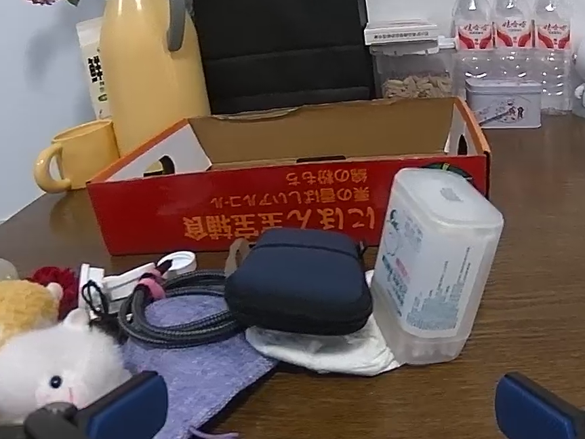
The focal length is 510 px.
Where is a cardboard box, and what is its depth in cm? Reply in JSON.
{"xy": [209, 182], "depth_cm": 37.5}
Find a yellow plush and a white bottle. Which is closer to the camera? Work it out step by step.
Yellow plush: pixel (10, 307), depth ≈ 24.8 cm
White bottle: pixel (439, 234), depth ≈ 22.2 cm
Comparison: 22.2 < 24.8
Closer to the camera: white bottle
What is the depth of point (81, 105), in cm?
89.6
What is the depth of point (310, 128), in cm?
57.8
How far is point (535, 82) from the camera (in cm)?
65.1
